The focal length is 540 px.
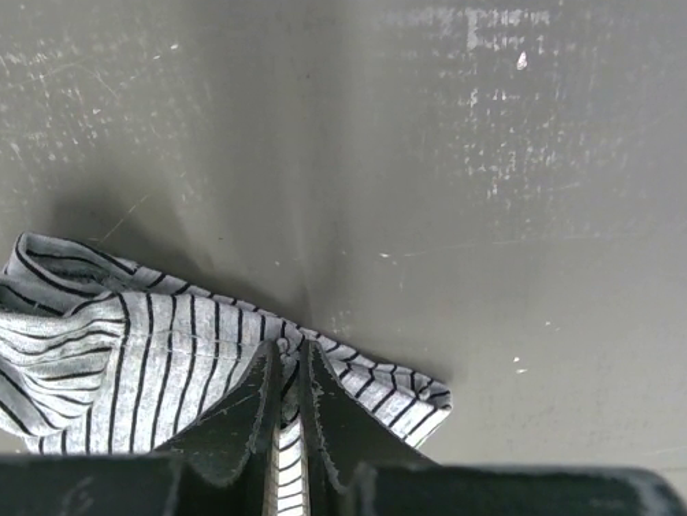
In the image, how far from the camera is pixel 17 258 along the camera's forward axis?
0.123m

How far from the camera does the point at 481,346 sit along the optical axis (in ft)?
0.499

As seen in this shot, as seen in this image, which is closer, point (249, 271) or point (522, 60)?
point (522, 60)

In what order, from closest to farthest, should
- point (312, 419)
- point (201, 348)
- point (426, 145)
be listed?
point (312, 419), point (426, 145), point (201, 348)

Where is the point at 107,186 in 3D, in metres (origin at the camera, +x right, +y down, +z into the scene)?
(-0.055, -0.017, 0.123)

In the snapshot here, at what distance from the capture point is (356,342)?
0.151m

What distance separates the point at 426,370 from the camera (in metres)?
0.158

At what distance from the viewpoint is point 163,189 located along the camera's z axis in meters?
0.123

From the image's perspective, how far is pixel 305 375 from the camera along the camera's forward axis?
0.115 metres

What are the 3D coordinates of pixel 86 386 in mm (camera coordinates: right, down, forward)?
(-67, 34, 135)

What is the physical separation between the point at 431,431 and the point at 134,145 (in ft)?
0.387

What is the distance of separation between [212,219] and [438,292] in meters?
0.060

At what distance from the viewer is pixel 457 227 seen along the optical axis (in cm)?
12.9

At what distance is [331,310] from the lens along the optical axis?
0.144m

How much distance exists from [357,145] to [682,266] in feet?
0.283

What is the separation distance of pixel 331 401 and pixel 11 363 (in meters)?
0.086

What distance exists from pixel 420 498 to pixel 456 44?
0.093m

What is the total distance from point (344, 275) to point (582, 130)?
6.2 cm

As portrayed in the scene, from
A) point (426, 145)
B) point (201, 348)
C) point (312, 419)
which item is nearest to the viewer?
point (312, 419)

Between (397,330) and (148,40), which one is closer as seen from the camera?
(148,40)

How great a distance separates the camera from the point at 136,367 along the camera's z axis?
136mm

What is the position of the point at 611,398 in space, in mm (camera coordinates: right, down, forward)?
(81, 43, 165)

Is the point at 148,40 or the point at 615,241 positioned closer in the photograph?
the point at 148,40
